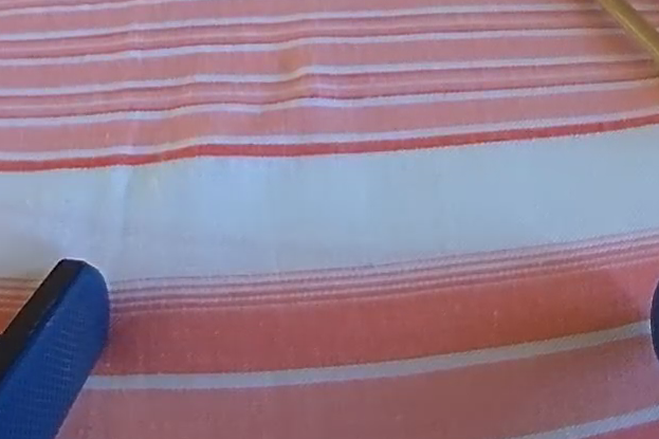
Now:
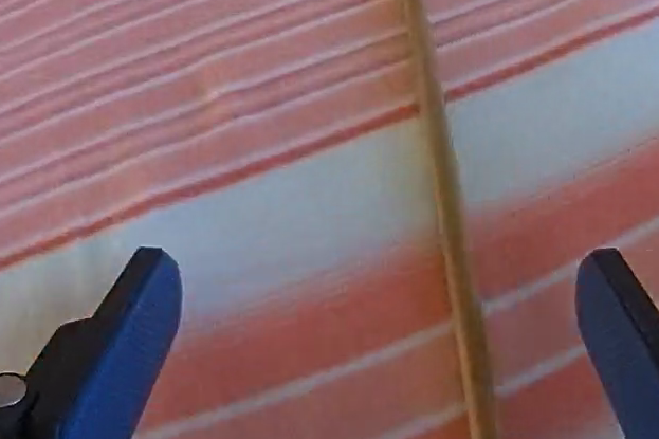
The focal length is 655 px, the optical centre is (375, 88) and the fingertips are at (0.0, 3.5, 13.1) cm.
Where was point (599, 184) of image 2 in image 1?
out of view
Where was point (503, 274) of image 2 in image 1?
[552, 318]
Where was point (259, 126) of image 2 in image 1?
[337, 112]
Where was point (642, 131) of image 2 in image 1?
out of view
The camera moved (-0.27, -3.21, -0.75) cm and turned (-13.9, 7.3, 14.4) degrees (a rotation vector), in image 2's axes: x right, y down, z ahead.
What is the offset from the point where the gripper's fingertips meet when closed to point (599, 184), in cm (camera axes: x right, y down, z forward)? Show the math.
Same point in image 1: out of view, so can't triangulate
Depth by eye ≈ 14.0 cm
Right of the camera ≈ 5.0 cm
Down from the camera ≈ 2.2 cm
From the fingertips = (right, down, depth) − fingertips = (5.0, 2.2, 14.0) − (0.0, 3.5, 13.1) = (5.0, -1.3, 0.9) cm
Is that point where the fingertips would close? no
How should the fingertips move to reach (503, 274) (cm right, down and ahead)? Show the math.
Same point in image 1: (552, 318)
Lens distortion: large, but it mostly cancels out here
Corrected for the turn = (552, 318) rotated by (13.9, -7.3, -14.4) degrees = (488, 111)
Shift in y = 111 − 274 = -163 px
Pixels from centre = 111 − 88 = 23 px
Depth = (focal length × move down − pixels from centre × move ahead) / shift = (655 × (-3.21) − 23 × (-0.75)) / (-163) = (-2102.55 − (-17.25)) / (-163) = -2085.3 / (-163) = 12.8 cm
Right of the camera ≈ 2.6 cm
Down from the camera ≈ 3.8 cm
From the fingertips = (right, down, depth) − fingertips = (2.6, 3.8, 12.8) − (0.0, 3.5, 13.1) = (2.6, 0.3, -0.3) cm
Is that point where the fingertips would close? maybe
